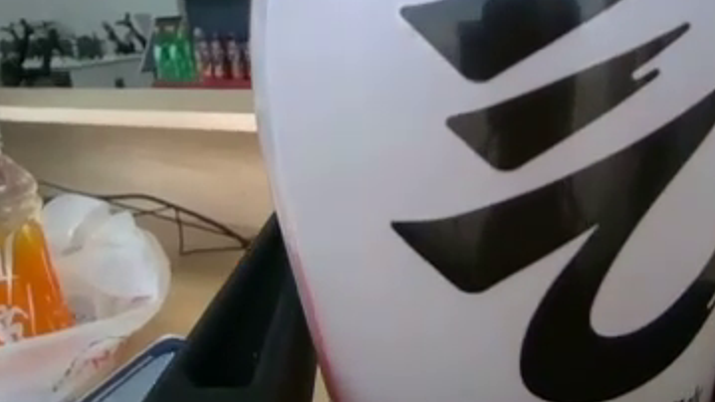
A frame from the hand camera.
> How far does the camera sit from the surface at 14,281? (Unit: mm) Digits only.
533
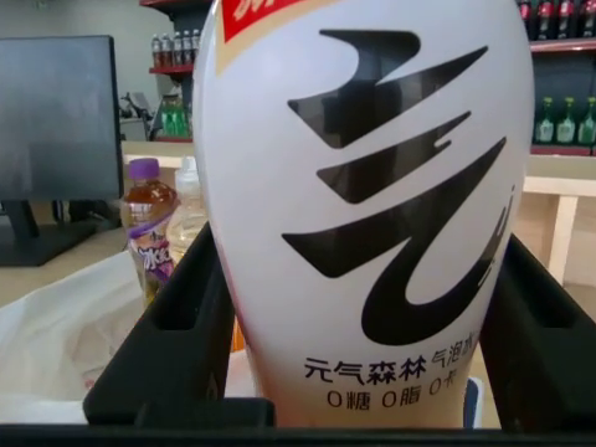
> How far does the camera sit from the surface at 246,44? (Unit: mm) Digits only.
62
